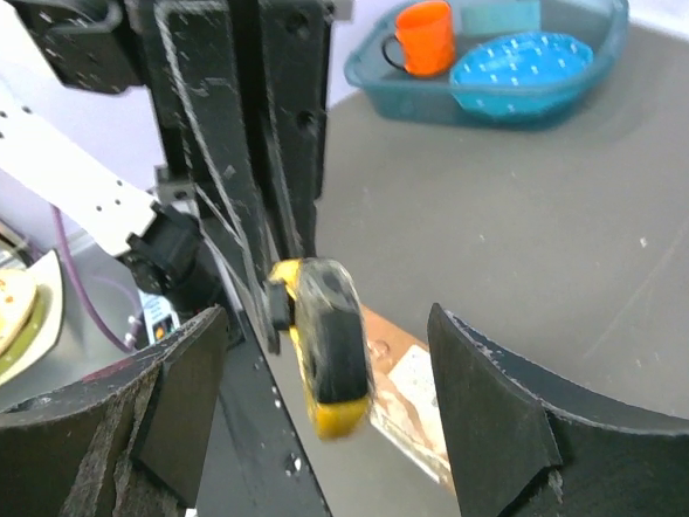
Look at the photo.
Input: Between the spot at x=132, y=268 and the spot at x=604, y=116, how much farther out is the latter?
Options: 9.7 cm | 13.6 cm
Output: 9.7 cm
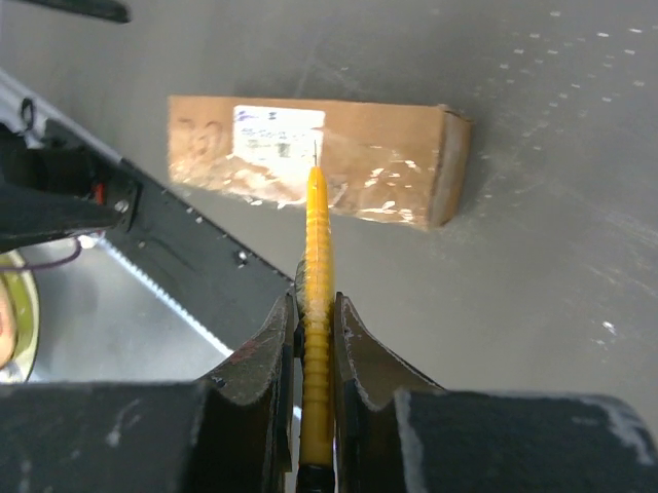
Input: Between the spot at x=215, y=125 and the spot at x=97, y=262, how much farther out is the latter?
Options: 37.7 cm | 23.9 cm | 15.2 cm
Output: 23.9 cm
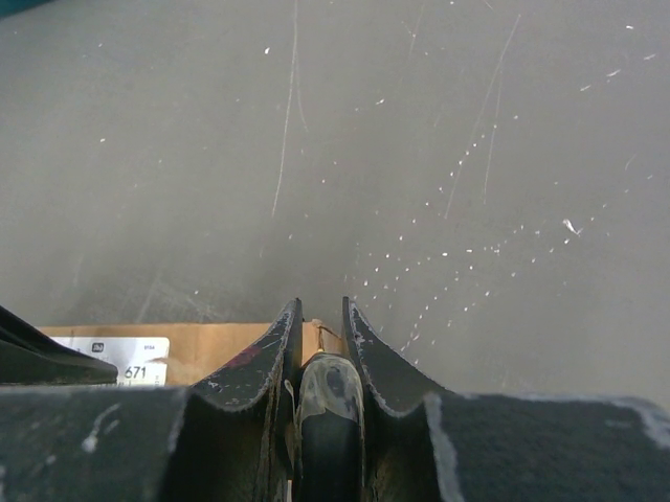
Input: Between the spot at x=646, y=378 and the spot at x=284, y=101, how much farther out is the latter?
Options: 5.3 cm | 17.6 cm | 2.9 cm | 9.7 cm
Output: 9.7 cm
